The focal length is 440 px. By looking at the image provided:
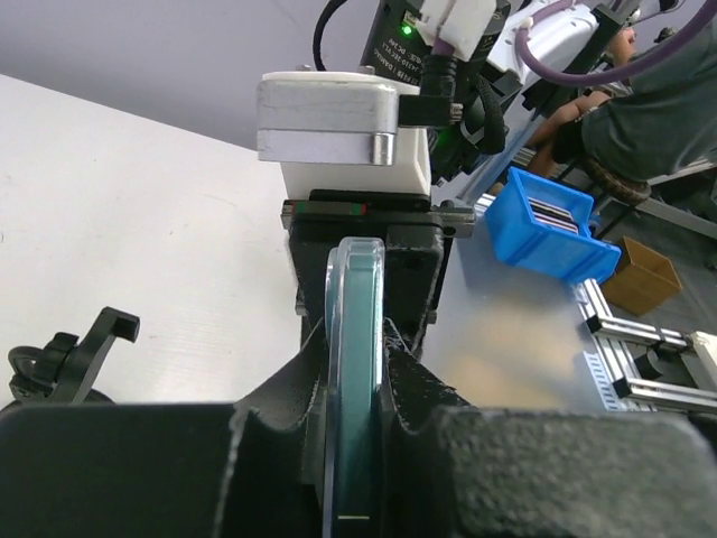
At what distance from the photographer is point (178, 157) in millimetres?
655

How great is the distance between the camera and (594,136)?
1.750 metres

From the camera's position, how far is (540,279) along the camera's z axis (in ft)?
2.800

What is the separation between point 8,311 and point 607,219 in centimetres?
284.6

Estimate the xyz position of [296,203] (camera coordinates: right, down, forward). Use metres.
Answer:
(-0.028, -0.031, 0.187)

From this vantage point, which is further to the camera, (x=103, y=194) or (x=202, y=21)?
(x=202, y=21)

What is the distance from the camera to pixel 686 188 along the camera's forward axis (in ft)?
10.450

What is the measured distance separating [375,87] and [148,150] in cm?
61.0

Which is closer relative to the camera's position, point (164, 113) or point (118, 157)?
point (118, 157)

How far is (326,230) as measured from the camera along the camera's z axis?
0.591ft

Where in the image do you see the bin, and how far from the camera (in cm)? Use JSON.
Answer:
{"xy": [549, 235], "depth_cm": 76.9}

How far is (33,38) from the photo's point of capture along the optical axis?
62.6 cm

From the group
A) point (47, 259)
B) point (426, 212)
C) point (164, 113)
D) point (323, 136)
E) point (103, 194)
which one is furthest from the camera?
point (164, 113)

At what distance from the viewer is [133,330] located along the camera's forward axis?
0.272 m

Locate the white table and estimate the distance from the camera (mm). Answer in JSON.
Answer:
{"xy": [147, 214], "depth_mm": 571}

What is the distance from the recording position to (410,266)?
0.180m

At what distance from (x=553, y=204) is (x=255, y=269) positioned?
0.626 metres

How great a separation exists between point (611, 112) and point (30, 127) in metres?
1.840

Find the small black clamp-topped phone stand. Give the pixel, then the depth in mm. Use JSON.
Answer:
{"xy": [71, 356], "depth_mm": 239}

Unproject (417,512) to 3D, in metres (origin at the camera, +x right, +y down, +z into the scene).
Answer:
(0.005, 0.023, 0.042)
